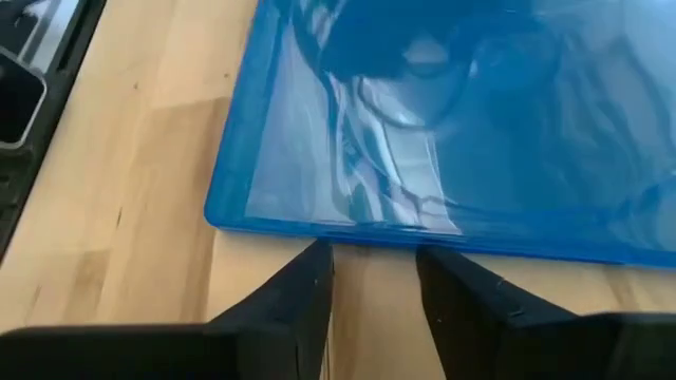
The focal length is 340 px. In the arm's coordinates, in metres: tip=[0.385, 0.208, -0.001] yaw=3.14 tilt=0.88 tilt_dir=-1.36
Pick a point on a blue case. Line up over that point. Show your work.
Blue case: pixel (456, 125)
Going straight down, the gripper lands at: (374, 250)
Offset right in the image ≈ 0.032 m
Offset up in the image ≈ 0.043 m
Image right, in the arm's axes = (cos(yaw), sin(yaw)) = (cos(3.14), sin(3.14)) = (-1.000, 0.002)
Image up, in the arm's axes = (-sin(yaw), cos(yaw)) = (-0.002, -1.000)
Move = offset right · image right + offset up · image up = 0.032 · (-1.000, 0.002) + 0.043 · (-0.002, -1.000) = (-0.032, -0.043) m
Target = tip + move = (0.385, 0.208) + (-0.032, -0.043) = (0.353, 0.165) m
Length of the move = √((-0.032)² + (-0.043)²) = 0.054 m
Lined up already (within 0.02 m)? 0.054 ≥ 0.02, so no
